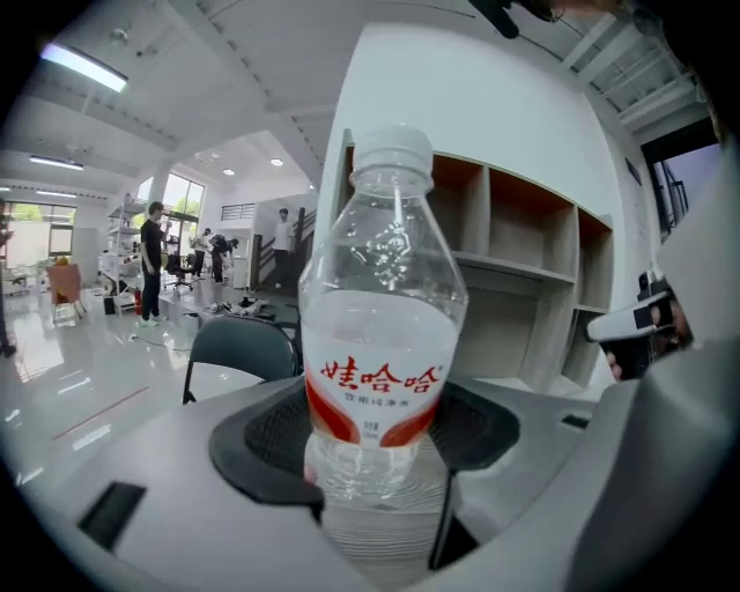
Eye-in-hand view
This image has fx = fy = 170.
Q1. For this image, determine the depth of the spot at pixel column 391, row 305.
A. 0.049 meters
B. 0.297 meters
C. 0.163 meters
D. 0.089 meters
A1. A. 0.049 meters

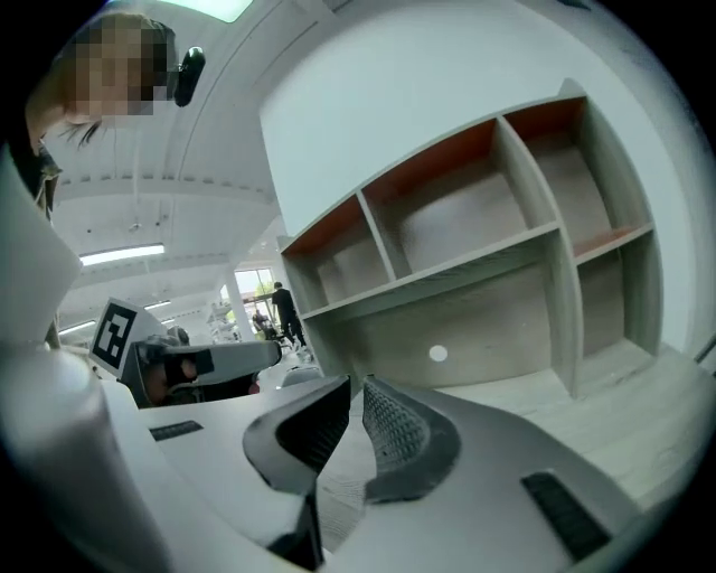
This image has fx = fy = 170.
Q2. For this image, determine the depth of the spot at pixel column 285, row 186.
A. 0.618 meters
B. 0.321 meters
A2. A. 0.618 meters

